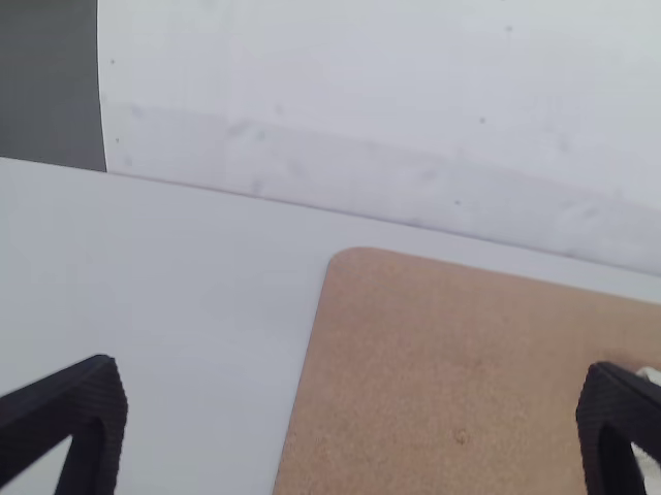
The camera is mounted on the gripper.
Next, the distance between the surface at <249, 233> and the surface at <480, 467>. Give it in inches. No need to be exact.
11 inches.
Next, the distance between the surface at <460, 474> and the surface at <23, 220>. Give it in inches. No need to be exact.
18 inches.
Next, the distance between the surface at <307, 87> and the surface at <454, 74>. Give it in inches. No need to be exact.
8 inches.
Which sits in front relative to the camera, the surface at <454, 74> or the surface at <460, 474>?
The surface at <460, 474>.
Depth reading at the surface at <480, 467>, in inches? No need to be exact.
14 inches.
